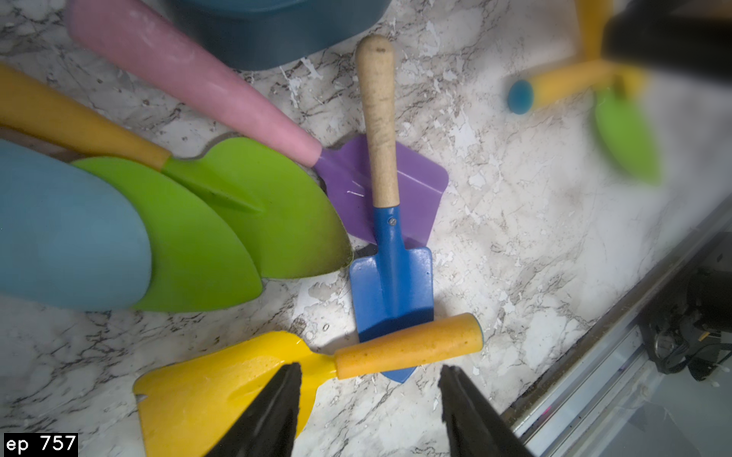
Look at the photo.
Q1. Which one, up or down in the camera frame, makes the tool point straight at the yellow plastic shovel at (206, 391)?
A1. down

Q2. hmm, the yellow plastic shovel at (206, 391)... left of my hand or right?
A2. left

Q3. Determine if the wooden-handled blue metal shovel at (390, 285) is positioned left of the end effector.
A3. no

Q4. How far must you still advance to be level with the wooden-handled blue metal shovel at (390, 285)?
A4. 0.081 metres

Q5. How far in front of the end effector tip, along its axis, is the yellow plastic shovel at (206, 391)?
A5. 0.029 metres

